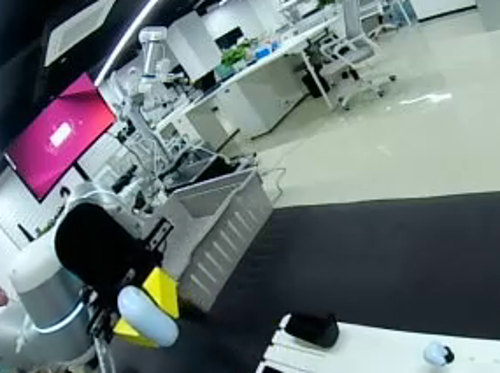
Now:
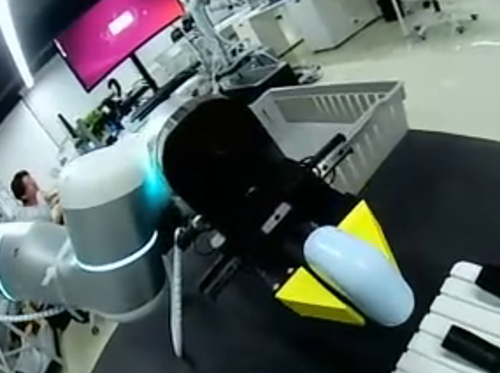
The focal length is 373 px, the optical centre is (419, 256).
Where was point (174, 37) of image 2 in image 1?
[120, 139]
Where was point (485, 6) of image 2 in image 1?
[404, 64]
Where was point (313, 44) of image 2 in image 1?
[248, 132]
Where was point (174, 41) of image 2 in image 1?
[121, 142]
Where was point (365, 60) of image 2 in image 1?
[299, 139]
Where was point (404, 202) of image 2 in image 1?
[260, 273]
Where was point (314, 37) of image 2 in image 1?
[249, 124]
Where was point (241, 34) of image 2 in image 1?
[180, 130]
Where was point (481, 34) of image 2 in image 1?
[402, 93]
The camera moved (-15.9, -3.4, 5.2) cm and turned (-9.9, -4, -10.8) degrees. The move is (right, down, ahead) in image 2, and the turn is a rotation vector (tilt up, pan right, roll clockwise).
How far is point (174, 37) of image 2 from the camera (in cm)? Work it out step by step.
Match in image 1: (120, 139)
Lens distortion: too large to triangulate
Estimated depth ≈ 352.3 cm
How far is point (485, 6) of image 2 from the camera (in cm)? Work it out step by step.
Match in image 1: (404, 64)
Lens distortion: too large to triangulate
Estimated depth ≈ 300.4 cm
